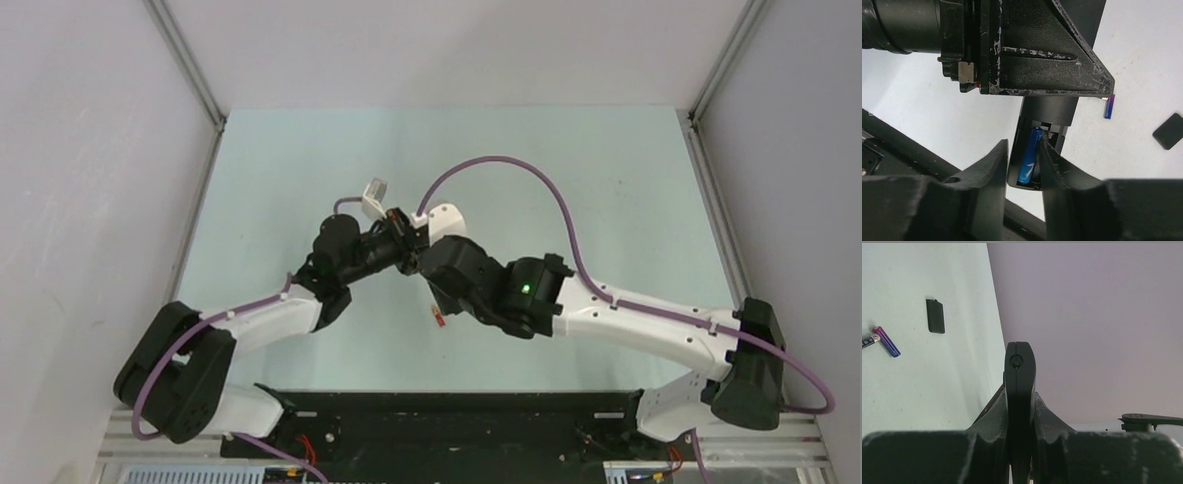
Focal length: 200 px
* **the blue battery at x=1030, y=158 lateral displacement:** Right: 0.2 inches.
